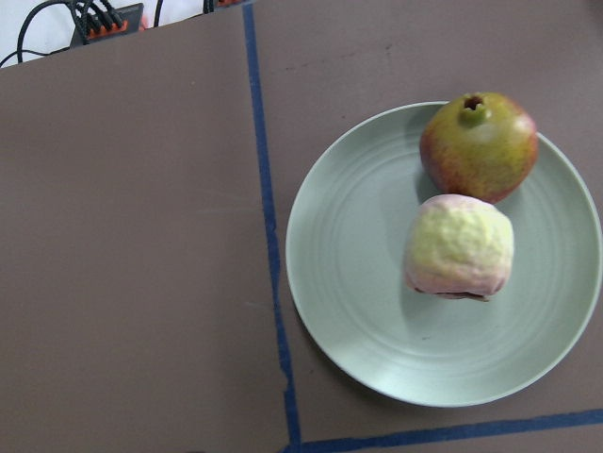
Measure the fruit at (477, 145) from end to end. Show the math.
Physical span ≈ 7.4 cm
Opposite edges: (440, 108), (517, 185)
Span in pixels = √((517 - 440)² + (185 - 108)²) = 109 px
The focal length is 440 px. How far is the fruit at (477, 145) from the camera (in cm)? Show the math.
Distance = focal length × physical span / span in pixels = 440 × 7.4 / 109 = 29.9 cm
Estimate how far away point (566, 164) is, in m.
0.32
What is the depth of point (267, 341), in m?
0.37
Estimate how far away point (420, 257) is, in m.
0.28
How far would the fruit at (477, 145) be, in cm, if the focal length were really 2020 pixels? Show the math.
Distance = focal length × physical span / span in pixels = 2020 × 7.4 / 109 = 137.1 cm
